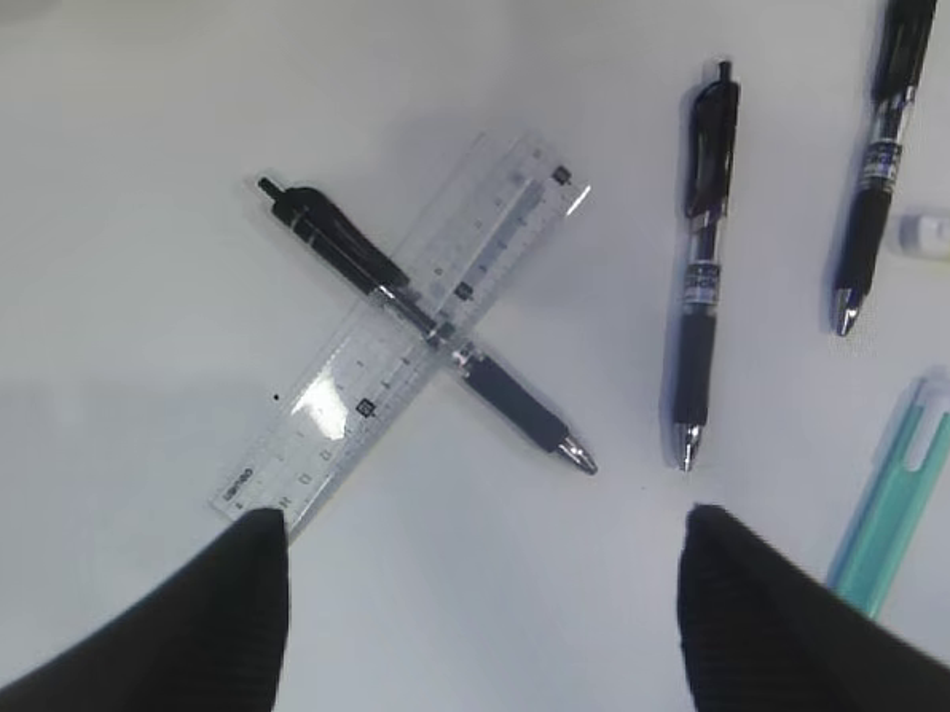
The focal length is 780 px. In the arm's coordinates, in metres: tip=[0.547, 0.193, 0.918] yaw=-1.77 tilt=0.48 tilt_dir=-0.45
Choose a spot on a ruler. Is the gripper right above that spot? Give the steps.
Ruler: pixel (493, 211)
Going straight down, the gripper lands at: (424, 491)
Offset right in the picture ≈ 0.022 m
Offset up in the picture ≈ 0.095 m
Picture right, in the arm's axes = (cos(yaw), sin(yaw)) = (cos(-1.77), sin(-1.77)) = (-0.198, -0.980)
Picture up, in the arm's axes = (-sin(yaw), cos(yaw)) = (0.980, -0.198)
Move = offset right * picture right + offset up * picture up = 0.022 * (-0.198, -0.980) + 0.095 * (0.980, -0.198) = (0.089, -0.040) m
Goal = tip + move = (0.547, 0.193) + (0.089, -0.040) = (0.636, 0.153) m
Distance to move = sqrt(0.089^2 + (-0.040)^2) = 0.098 m
Lined up (within 0.02 m)? 0.098 >= 0.02, so no
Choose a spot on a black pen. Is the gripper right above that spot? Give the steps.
Black pen: pixel (907, 24)
Going straight down, the gripper lands at: (424, 491)
Offset right in the picture ≈ 0.177 m
Offset up in the picture ≈ 0.173 m
Picture right, in the arm's axes = (cos(yaw), sin(yaw)) = (cos(-1.77), sin(-1.77)) = (-0.198, -0.980)
Picture up, in the arm's axes = (-sin(yaw), cos(yaw)) = (0.980, -0.198)
Move = offset right * picture right + offset up * picture up = 0.177 * (-0.198, -0.980) + 0.173 * (0.980, -0.198) = (0.134, -0.208) m
Goal = tip + move = (0.547, 0.193) + (0.134, -0.208) = (0.681, -0.015) m
Distance to move = sqrt(0.134^2 + (-0.208)^2) = 0.247 m
Lined up (within 0.02 m)? 0.247 >= 0.02, so no
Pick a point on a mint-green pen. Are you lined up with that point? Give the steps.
Mint-green pen: pixel (872, 556)
Going straight down, the gripper lands at: (424, 491)
Offset right in the picture ≈ 0.155 m
Offset up in the picture ≈ -0.021 m
Picture right, in the arm's axes = (cos(yaw), sin(yaw)) = (cos(-1.77), sin(-1.77)) = (-0.198, -0.980)
Picture up, in the arm's axes = (-sin(yaw), cos(yaw)) = (0.980, -0.198)
Move = offset right * picture right + offset up * picture up = 0.155 * (-0.198, -0.980) + (-0.021) * (0.980, -0.198) = (-0.051, -0.148) m
Goal = tip + move = (0.547, 0.193) + (-0.051, -0.148) = (0.496, 0.045) m
Distance to move = sqrt((-0.051)^2 + (-0.148)^2) = 0.157 m
Lined up (within 0.02 m)? 0.157 >= 0.02, so no
